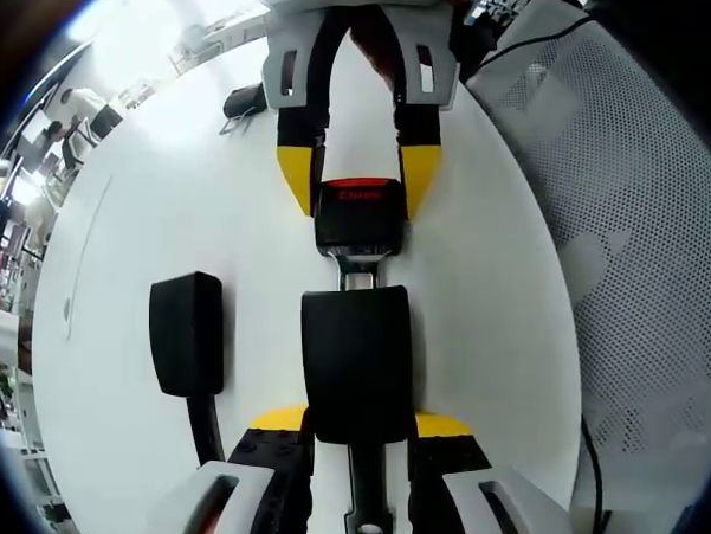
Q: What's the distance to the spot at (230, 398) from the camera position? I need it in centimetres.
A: 13.5 centimeters
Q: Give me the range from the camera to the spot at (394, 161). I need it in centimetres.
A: 18.6 centimeters
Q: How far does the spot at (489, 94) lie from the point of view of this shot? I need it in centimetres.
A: 19.9 centimeters
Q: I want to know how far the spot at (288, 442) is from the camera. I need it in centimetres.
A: 6.9 centimeters
